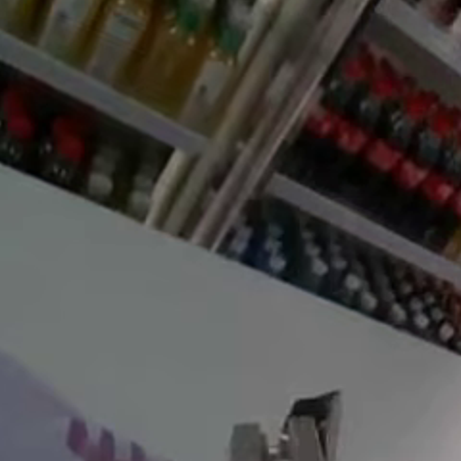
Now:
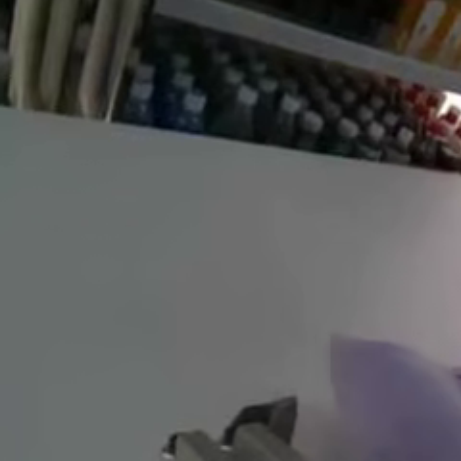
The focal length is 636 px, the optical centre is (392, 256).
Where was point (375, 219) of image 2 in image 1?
[371, 356]
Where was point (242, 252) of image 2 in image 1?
[267, 344]
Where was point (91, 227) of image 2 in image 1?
[179, 300]
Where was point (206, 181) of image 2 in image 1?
[259, 297]
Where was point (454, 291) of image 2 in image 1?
[414, 418]
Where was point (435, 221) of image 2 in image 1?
[419, 372]
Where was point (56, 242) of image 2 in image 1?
[157, 302]
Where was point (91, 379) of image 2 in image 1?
[154, 375]
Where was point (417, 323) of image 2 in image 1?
[375, 426]
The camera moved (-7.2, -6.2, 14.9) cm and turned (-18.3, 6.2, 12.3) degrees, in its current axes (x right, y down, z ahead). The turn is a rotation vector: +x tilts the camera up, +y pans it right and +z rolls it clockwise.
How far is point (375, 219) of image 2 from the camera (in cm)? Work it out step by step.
In image 1: (371, 356)
Lens distortion: small
With the camera's turn undone = (371, 356) rotated by (18.3, -6.2, -12.3) degrees = (302, 162)
Parallax in x = 302 - 375 = -73 px
Pixels from centre = 302 - 392 = -90 px
Depth = (focal length * move right - pixels from centre * move ahead) / parallax = (636 * (-7.2) - (-90) * 14.9) / (-73) = (-4579.2 - (-1341)) / (-73) = -3238.2 / (-73) = 44.4 cm
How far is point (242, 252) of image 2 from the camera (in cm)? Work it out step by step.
In image 1: (267, 344)
Lens distortion: small
With the camera's turn undone = (267, 344) rotated by (18.3, -6.2, -12.3) degrees = (194, 173)
Parallax in y = 173 - 252 = -79 px
Pixels from centre = 173 - 256 = -83 px
Depth = (focal length * move down - pixels from centre * move ahead) / parallax = (636 * (-6.2) - (-83) * 14.9) / (-79) = (-3943.2 - (-1236.7)) / (-79) = -2706.5 / (-79) = 34.3 cm
